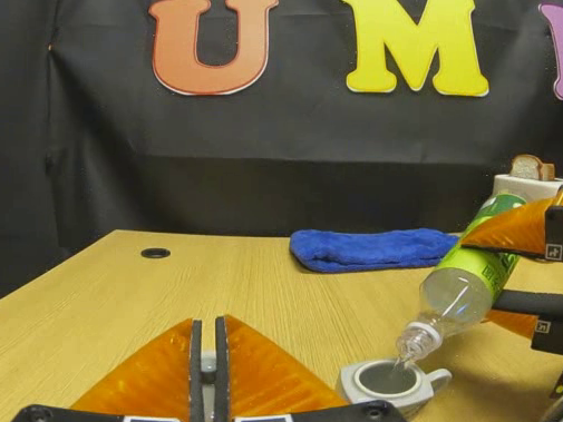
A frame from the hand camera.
Say how far the point at x=207, y=19 is from the point at x=279, y=101. Give it in cm. Answer in JSON. Answer: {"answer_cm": 28.2}
Verify: the point at x=417, y=301 has smaller depth from the camera than the point at x=400, y=54. Answer in JSON. Answer: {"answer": true}
Where along the depth axis is the point at x=352, y=231, counting from the camera, in cm? Answer in JSON. Answer: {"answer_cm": 75.3}
Depth to the point at x=404, y=248, please. Give it in cm. Answer in JSON. Answer: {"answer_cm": 60.3}
Please tell me the depth of the point at x=279, y=101 as seen from the camera. Give it in cm. Answer in JSON. Answer: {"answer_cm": 71.0}
quick q: the point at x=207, y=19 under 31cm from the cam? Answer in JSON. Answer: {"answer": false}
How far from the camera would you say the point at x=326, y=16 is, in cm? Answer in JSON. Answer: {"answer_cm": 67.1}
